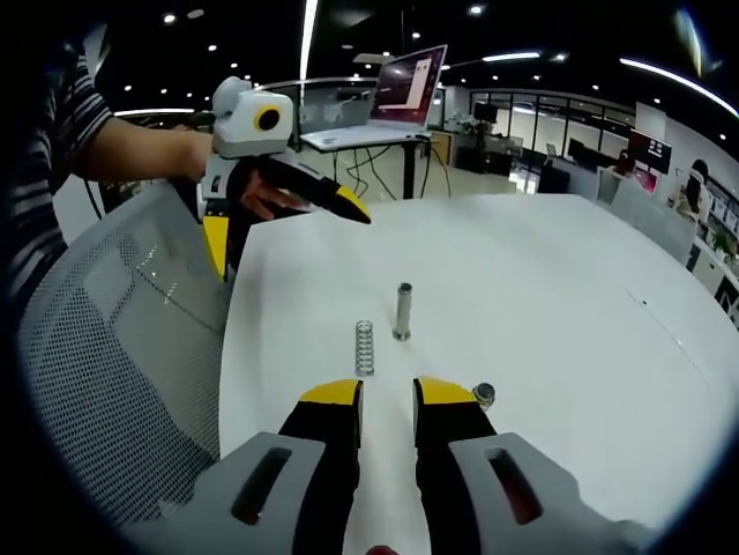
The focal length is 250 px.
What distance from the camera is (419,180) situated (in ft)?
11.201

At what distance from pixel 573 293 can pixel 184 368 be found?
18.79 inches

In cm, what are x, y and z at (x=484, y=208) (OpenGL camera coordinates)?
(24.6, 15.4, -52.2)

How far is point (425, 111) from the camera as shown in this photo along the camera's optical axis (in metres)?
0.468

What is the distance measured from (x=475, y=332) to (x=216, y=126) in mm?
323

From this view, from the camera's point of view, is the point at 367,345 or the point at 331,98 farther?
the point at 331,98

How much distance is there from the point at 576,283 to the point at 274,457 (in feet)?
1.332

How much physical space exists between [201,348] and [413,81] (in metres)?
0.699

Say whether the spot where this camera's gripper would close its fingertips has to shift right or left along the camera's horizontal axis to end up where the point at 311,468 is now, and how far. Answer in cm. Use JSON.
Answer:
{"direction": "left", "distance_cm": 2.2}

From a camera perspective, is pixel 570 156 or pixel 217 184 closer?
pixel 217 184

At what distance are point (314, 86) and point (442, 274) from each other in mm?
5604

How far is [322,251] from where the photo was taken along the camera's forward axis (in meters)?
0.359

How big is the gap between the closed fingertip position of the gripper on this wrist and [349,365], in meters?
0.081

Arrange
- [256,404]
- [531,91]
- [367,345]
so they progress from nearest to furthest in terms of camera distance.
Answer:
[256,404] < [367,345] < [531,91]

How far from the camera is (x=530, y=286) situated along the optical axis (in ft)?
0.930

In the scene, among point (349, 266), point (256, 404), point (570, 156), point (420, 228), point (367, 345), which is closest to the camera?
point (256, 404)

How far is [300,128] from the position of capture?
14.296 ft

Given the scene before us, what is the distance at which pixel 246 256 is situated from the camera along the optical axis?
355 millimetres

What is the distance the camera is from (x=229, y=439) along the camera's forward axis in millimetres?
131

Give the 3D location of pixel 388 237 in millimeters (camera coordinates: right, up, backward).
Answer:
(15, 60, -392)

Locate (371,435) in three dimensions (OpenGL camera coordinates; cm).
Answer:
(-0.6, -11.4, -14.7)

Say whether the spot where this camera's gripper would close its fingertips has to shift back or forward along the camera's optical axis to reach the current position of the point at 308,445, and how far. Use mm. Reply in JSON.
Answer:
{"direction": "back", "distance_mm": 68}

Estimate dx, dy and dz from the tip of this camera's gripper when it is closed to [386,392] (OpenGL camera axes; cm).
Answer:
(0.2, -3.1, -5.2)

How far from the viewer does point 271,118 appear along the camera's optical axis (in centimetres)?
17.6

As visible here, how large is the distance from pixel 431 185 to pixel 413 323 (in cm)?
342.5

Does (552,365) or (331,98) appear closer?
(552,365)

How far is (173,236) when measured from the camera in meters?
0.220
